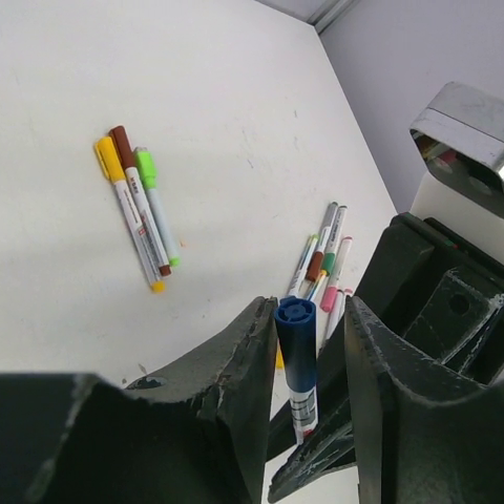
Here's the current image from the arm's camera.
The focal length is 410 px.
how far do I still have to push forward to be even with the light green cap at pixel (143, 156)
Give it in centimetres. 21.7
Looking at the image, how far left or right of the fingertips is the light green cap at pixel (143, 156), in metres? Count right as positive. -0.151
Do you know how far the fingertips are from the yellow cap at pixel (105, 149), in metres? 0.283
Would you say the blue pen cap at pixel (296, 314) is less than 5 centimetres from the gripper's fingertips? Yes
